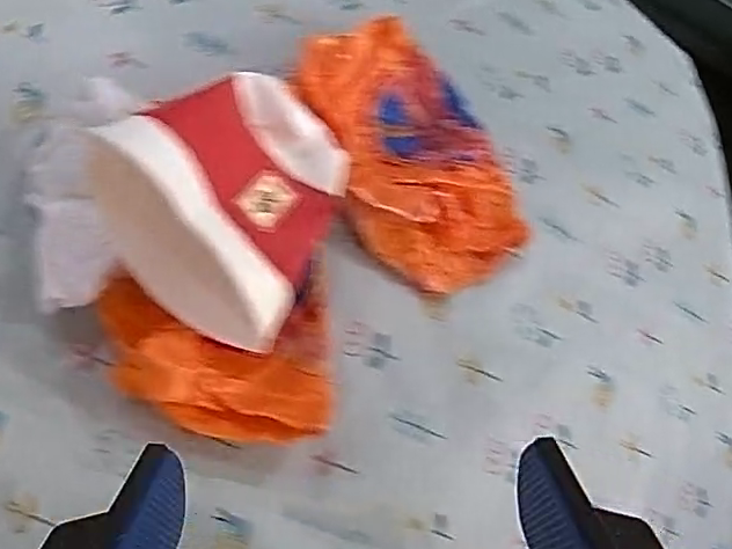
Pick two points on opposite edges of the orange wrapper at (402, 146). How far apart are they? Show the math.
True size ≈ 12.8 cm
Endpoints: (345, 32), (471, 284)
Size in pixels = sqrt((471 - 345)^2 + (284 - 32)^2) = 282 px
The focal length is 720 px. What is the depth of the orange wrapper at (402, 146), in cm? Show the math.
Distance = focal length * true size / size in pixels = 720 * 12.8 / 282 = 32.7 cm
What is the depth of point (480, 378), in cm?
30.5
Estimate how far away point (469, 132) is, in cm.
34.2
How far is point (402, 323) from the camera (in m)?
0.302
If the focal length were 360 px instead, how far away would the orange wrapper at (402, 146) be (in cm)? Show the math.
Distance = focal length * true size / size in pixels = 360 * 12.8 / 282 = 16.3 cm
